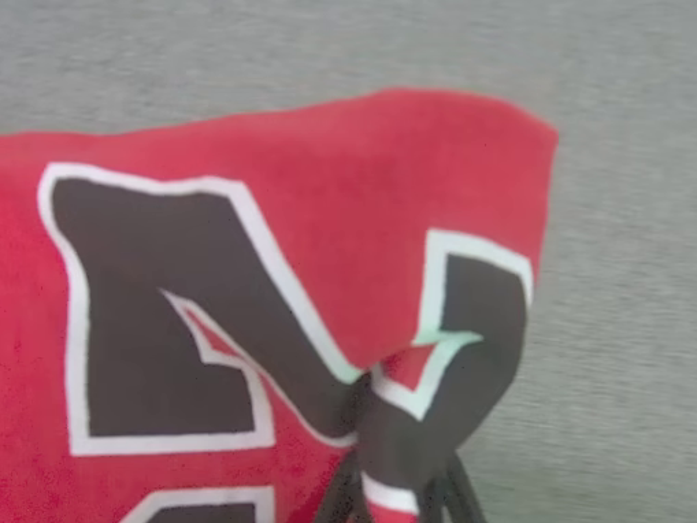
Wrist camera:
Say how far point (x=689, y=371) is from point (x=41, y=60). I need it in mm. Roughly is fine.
228 mm
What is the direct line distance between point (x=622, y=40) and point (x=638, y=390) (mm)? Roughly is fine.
147 mm
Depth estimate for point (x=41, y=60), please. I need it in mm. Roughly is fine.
228 mm
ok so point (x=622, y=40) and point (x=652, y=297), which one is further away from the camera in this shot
point (x=622, y=40)
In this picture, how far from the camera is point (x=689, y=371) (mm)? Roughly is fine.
205 mm
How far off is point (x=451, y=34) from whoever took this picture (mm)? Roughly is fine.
257 mm
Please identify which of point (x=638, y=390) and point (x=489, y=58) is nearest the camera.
point (x=638, y=390)
